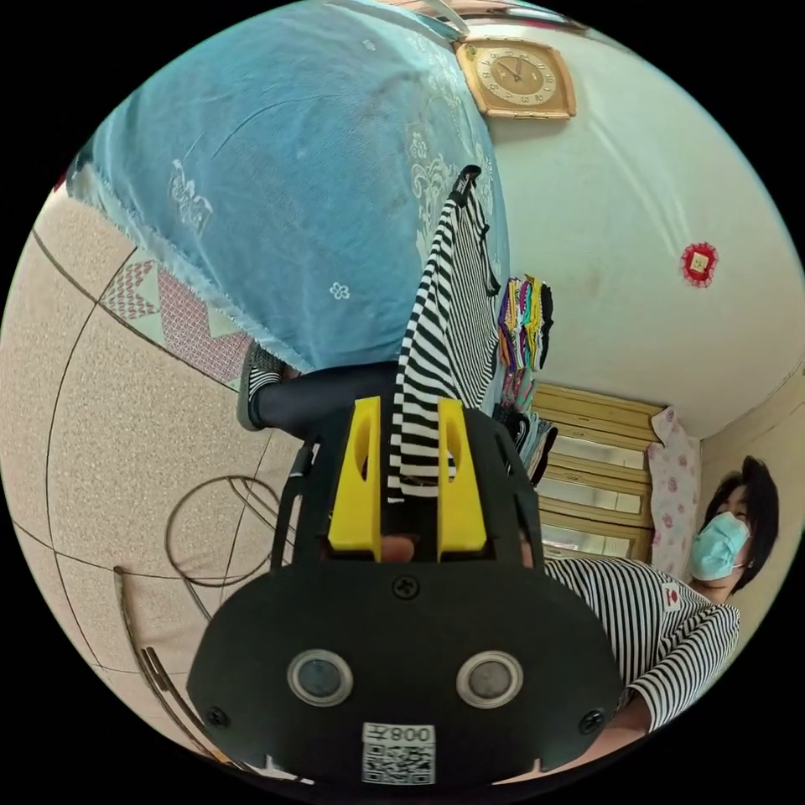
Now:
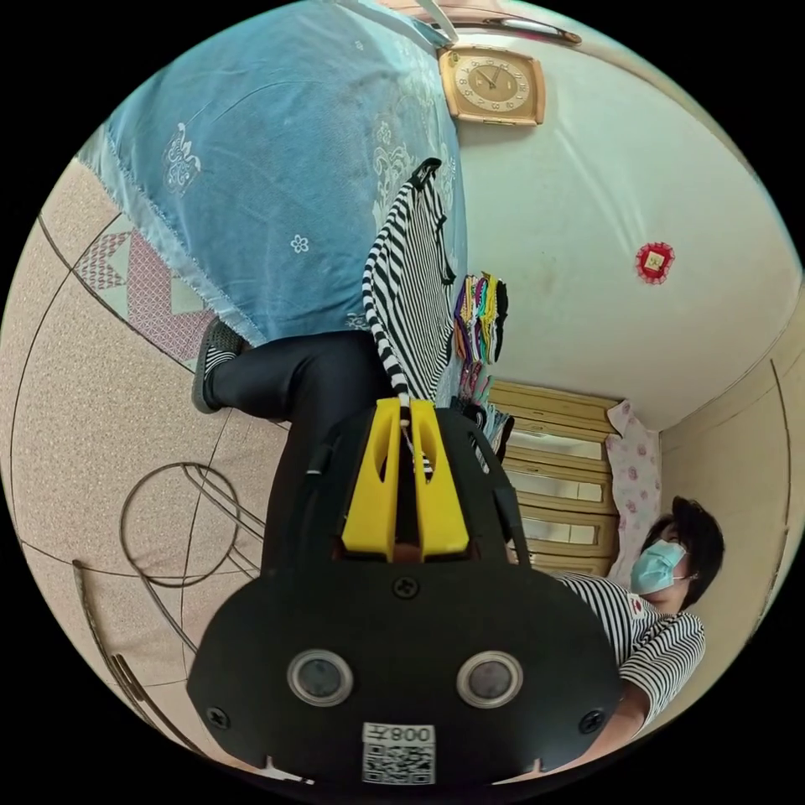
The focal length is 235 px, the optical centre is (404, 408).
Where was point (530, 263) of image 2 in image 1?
[575, 265]
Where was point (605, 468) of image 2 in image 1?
[645, 478]
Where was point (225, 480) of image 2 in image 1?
[269, 490]
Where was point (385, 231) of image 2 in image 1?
[431, 265]
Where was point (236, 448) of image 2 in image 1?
[281, 459]
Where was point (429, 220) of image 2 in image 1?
[473, 233]
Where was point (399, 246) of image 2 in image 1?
[447, 277]
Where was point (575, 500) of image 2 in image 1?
[613, 511]
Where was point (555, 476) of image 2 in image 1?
[594, 485]
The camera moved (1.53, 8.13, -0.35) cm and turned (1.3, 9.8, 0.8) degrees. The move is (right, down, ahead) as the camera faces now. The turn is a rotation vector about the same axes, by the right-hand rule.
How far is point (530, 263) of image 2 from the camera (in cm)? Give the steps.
Same point in image 1: (575, 265)
Lens distortion: too large to triangulate
Depth by eye ≈ 122.6 cm
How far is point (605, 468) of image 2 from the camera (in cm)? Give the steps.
Same point in image 1: (645, 478)
Lens distortion: too large to triangulate
Depth by eye ≈ 189.7 cm
